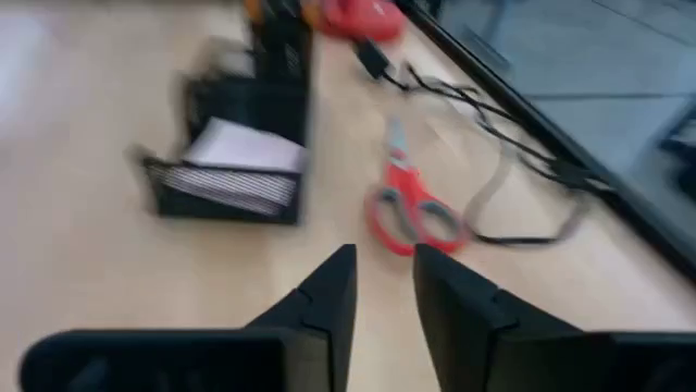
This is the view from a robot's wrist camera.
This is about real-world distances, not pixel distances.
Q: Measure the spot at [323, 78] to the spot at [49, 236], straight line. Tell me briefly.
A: ~0.301 meters
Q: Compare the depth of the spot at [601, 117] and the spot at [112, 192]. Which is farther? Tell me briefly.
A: My answer is the spot at [601, 117].
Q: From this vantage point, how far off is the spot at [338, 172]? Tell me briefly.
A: It's 0.303 meters away.
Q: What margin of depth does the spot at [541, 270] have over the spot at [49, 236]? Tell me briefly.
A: Around 0.038 meters deeper.
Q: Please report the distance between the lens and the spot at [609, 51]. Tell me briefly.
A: It's roughly 3.186 meters from the lens.
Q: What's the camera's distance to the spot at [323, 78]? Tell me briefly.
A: It's 0.415 meters away.
